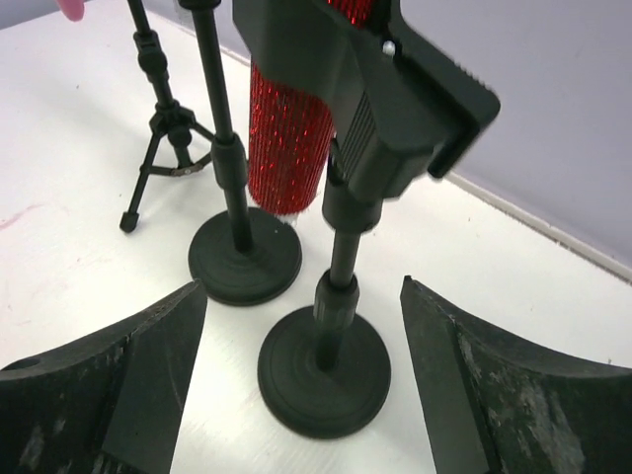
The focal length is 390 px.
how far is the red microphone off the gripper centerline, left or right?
Left: 0.5 cm
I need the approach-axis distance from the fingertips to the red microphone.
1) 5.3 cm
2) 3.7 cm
1)
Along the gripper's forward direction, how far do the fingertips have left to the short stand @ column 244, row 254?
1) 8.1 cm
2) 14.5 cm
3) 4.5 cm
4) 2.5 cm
2)
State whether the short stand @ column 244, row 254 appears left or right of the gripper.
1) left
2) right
1)
